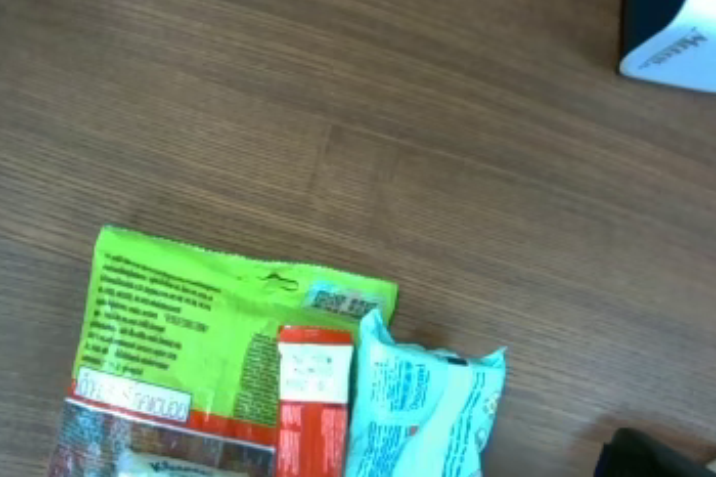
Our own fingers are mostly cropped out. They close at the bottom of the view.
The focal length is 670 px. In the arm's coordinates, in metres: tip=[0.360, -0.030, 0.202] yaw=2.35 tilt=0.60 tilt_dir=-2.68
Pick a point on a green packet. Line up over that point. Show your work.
Green packet: pixel (189, 304)
Where the gripper would land: (169, 360)
Error right in the picture ≈ 0.008 m
Error up in the picture ≈ 0.024 m
Picture right, in the arm's axes = (cos(yaw), sin(yaw)) = (cos(2.35), sin(2.35)) = (-0.703, 0.711)
Picture up, in the arm's axes = (-sin(yaw), cos(yaw)) = (-0.711, -0.703)
Move = error right × picture right + error up × picture up = 0.008 × (-0.703, 0.711) + 0.024 × (-0.711, -0.703) = (-0.023, -0.011) m
Target = tip + move = (0.360, -0.030) + (-0.023, -0.011) = (0.337, -0.041) m
Length of the move = √((-0.023)² + (-0.011)²) = 0.025 m
Lined up before the move (within 0.02 m)? 0.025 ≥ 0.02, so no
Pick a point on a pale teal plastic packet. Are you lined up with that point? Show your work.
Pale teal plastic packet: pixel (424, 402)
Where the gripper would land: (169, 360)
Error right in the picture ≈ 0.110 m
Error up in the picture ≈ -0.017 m
Picture right, in the arm's axes = (cos(yaw), sin(yaw)) = (cos(2.35), sin(2.35)) = (-0.703, 0.711)
Picture up, in the arm's axes = (-sin(yaw), cos(yaw)) = (-0.711, -0.703)
Move = error right × picture right + error up × picture up = 0.110 × (-0.703, 0.711) + (-0.017) × (-0.711, -0.703) = (-0.065, 0.090) m
Target = tip + move = (0.360, -0.030) + (-0.065, 0.090) = (0.295, 0.060) m
Length of the move = √((-0.065)² + 0.090²) = 0.111 m
Lined up (within 0.02 m)? 0.111 ≥ 0.02, so no
